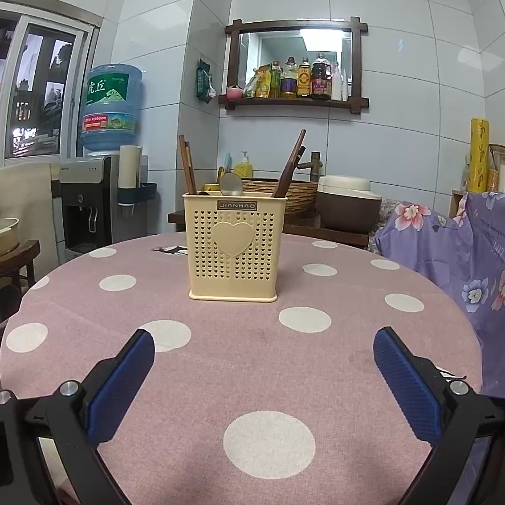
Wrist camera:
[request] Is the cream perforated utensil holder seen at (232, 233)'s width under 20 cm?
[reply] Yep.
